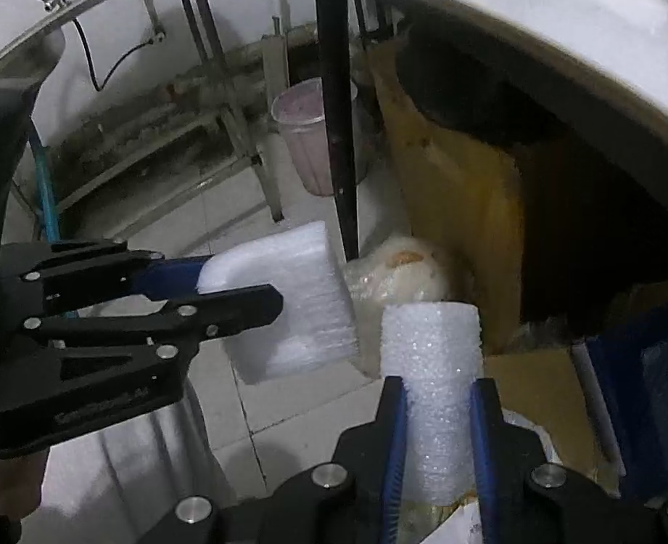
Q1. Please tell me the depth of pixel (526,292) as seen from the camera.
A1. 0.606 m.

Q2. distance pixel (642,429) and pixel (155,163)
A2. 1.748 m.

Q3. Find which of pixel (246,58) and pixel (272,274) lies farther from the camera.
A3. Pixel (246,58).

Q4. For this image, determine the depth of pixel (595,131).
A4. 0.135 m.

Q5. Which is nearest the camera out of pixel (155,163) and pixel (642,429)?
A5. Pixel (642,429).

Q6. What is the Euclidean distance between pixel (526,292) and pixel (183,61)?
A6. 1.368 m.

